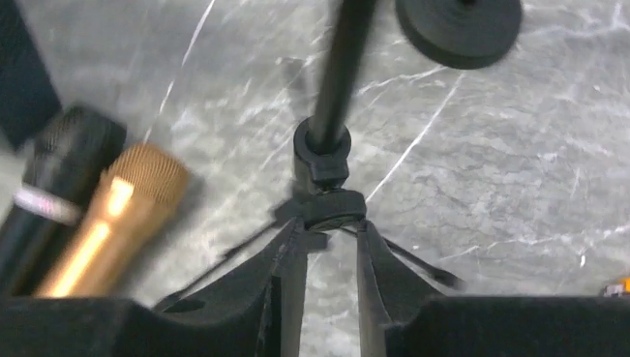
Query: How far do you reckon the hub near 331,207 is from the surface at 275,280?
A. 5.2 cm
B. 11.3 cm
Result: A
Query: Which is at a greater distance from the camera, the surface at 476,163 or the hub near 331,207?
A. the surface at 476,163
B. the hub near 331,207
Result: A
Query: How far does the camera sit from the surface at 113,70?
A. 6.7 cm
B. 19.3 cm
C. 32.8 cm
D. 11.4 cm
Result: C
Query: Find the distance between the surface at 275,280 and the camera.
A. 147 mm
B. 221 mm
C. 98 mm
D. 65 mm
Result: C
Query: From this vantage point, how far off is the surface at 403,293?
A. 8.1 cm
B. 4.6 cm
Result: A
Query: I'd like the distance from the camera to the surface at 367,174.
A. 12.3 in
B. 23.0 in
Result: A
